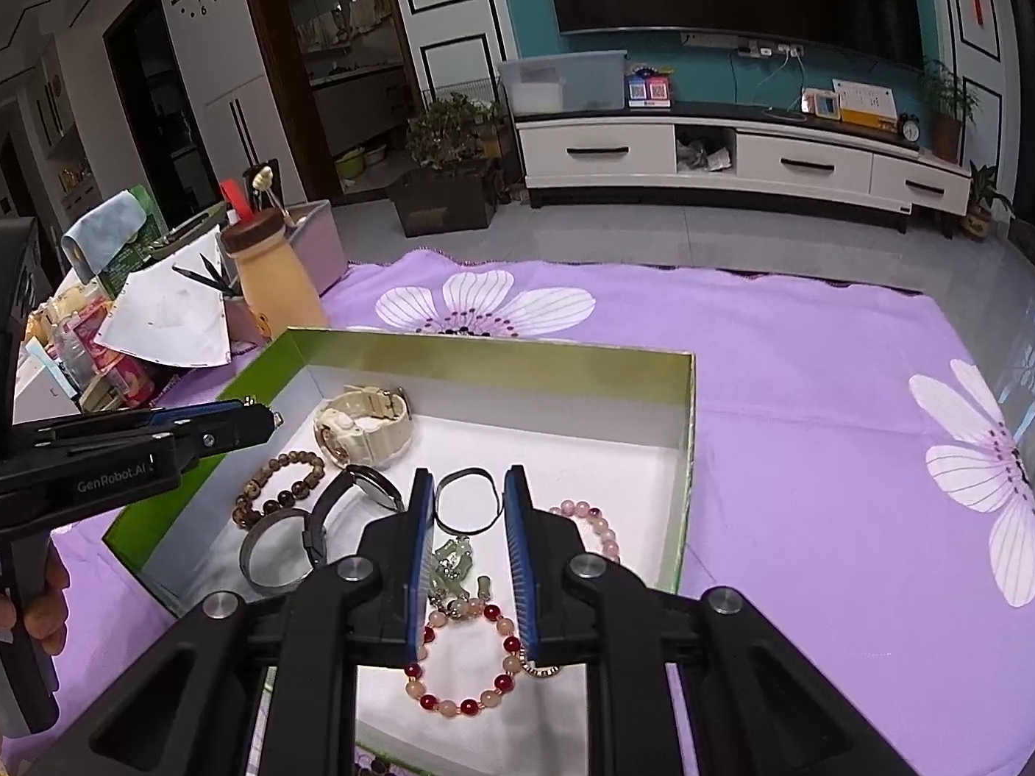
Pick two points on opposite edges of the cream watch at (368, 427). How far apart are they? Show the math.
True size ≈ 6.3 cm
Edge pixels: (315, 427), (411, 427)
Size in pixels = 411 − 315 = 96 px
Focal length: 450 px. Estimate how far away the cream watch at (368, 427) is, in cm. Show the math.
Distance from the camera = focal length × true size / size in pixels = 450 × 6.3 / 96 = 29.5 cm
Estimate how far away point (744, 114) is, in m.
1.274
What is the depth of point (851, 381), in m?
0.249
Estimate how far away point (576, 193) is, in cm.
170.6
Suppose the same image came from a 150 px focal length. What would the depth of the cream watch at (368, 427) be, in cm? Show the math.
Distance from the camera = focal length × true size / size in pixels = 150 × 6.3 / 96 = 9.8 cm
